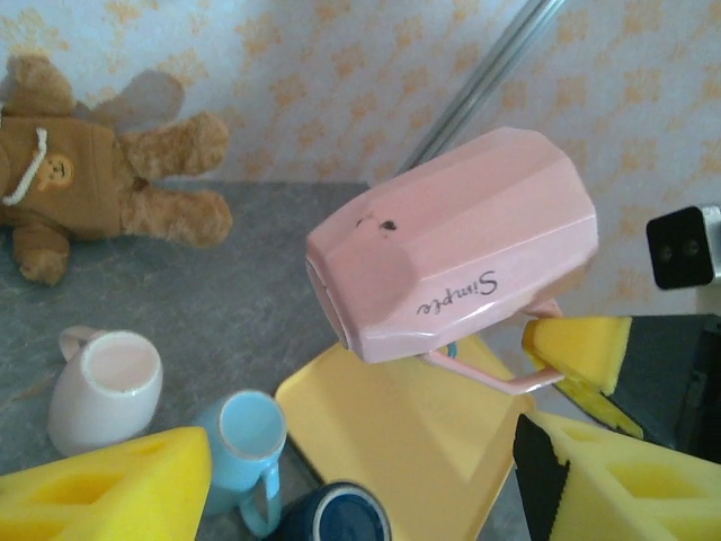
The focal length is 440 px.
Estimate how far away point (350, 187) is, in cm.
83.8
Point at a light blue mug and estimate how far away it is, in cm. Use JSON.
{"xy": [243, 423], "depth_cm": 34.6}
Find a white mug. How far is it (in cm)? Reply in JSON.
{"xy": [106, 393], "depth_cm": 30.6}
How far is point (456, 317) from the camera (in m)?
0.174
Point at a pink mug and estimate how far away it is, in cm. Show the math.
Position in the image: (469, 241)
Endpoints: (342, 341), (596, 223)
Apparent span = sqrt((596 - 342)^2 + (341 - 223)^2) = 280 px
Actual span: about 11.3 cm
Depth = focal length * actual span / apparent span = 440 * 11.3 / 280 = 17.8 cm
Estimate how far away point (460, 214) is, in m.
0.170
